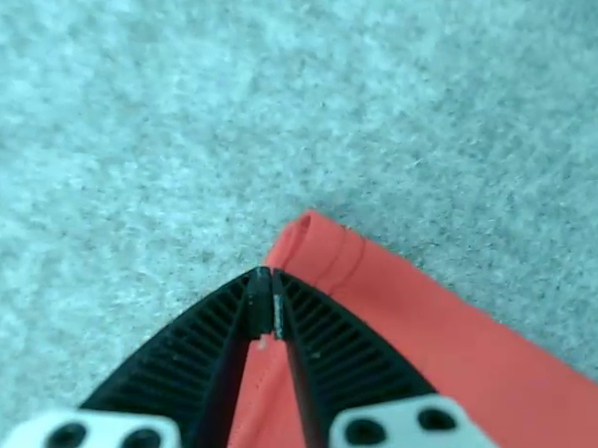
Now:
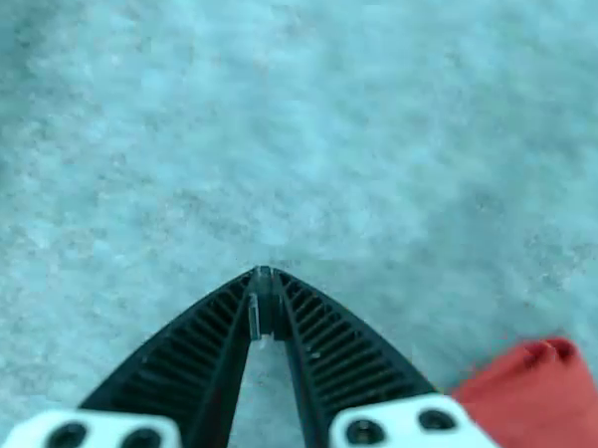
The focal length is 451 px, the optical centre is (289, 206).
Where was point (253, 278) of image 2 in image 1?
on the gripper
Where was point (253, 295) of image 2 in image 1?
on the gripper
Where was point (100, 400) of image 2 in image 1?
on the gripper
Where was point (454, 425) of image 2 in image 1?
on the gripper
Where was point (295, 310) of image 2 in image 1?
on the gripper
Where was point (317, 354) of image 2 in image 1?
on the gripper
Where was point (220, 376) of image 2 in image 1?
on the gripper
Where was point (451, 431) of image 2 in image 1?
on the gripper
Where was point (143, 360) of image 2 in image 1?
on the gripper
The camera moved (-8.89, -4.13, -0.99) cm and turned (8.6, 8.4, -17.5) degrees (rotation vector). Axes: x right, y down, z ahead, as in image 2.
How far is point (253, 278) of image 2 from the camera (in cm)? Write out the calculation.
Match in image 1: it moves with the camera, so can't triangulate
Depth ≈ 12.1 cm
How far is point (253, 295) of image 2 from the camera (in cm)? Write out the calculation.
Match in image 1: it moves with the camera, so can't triangulate
Depth ≈ 11.6 cm
